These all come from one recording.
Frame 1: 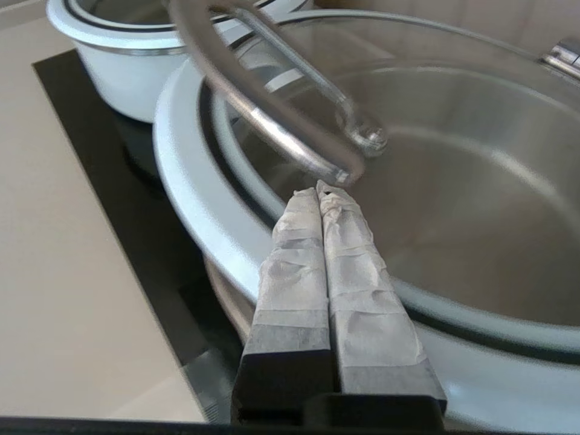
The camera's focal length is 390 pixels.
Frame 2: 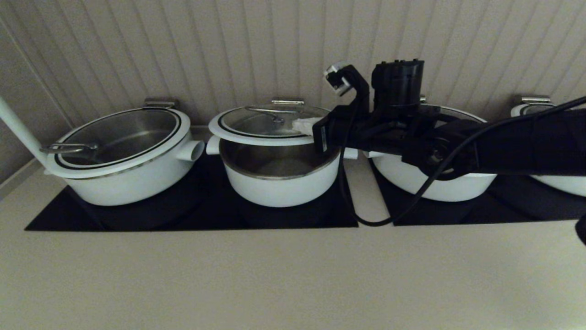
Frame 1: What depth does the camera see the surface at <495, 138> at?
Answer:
38 cm.
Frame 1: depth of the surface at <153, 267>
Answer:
37 cm.
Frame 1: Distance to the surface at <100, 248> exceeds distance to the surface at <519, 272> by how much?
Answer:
6 cm.
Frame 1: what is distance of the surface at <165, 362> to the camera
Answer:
31 cm.
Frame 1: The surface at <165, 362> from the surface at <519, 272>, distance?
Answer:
31 cm.
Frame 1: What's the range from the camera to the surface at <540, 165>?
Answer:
36 cm.
